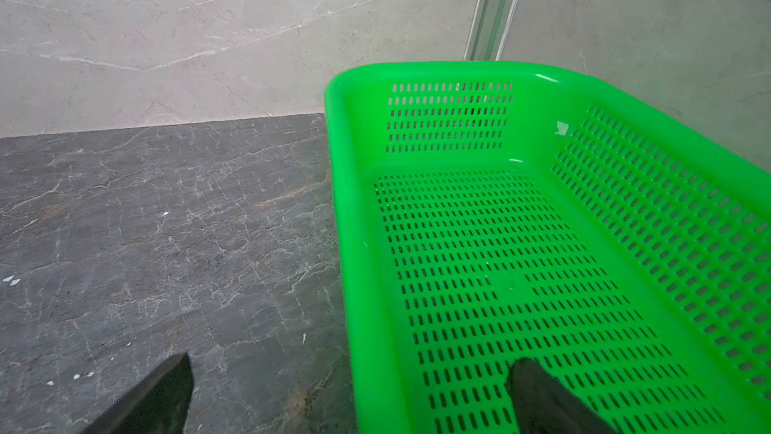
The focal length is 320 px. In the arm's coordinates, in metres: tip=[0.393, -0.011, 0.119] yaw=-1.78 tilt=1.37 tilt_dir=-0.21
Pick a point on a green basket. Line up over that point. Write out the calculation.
Green basket: at (344, 247)
Where the gripper would land: (345, 397)
Gap right in the image: about -0.001 m
Gap up in the image: about 0.059 m
Image right, in the arm's axes = (cos(yaw), sin(yaw)) = (cos(-1.78), sin(-1.78)) = (-0.208, -0.978)
Image up, in the arm's axes = (-sin(yaw), cos(yaw)) = (0.978, -0.208)
Move = gap right * image right + gap up * image up = -0.001 * (-0.208, -0.978) + 0.059 * (0.978, -0.208) = (0.058, -0.011) m
Goal = tip + move = (0.393, -0.011) + (0.058, -0.011) = (0.451, -0.022) m
Distance to move = sqrt(0.058^2 + (-0.011)^2) = 0.059 m
Lined up before moving (within 0.02 m)? 0.059 >= 0.02, so no
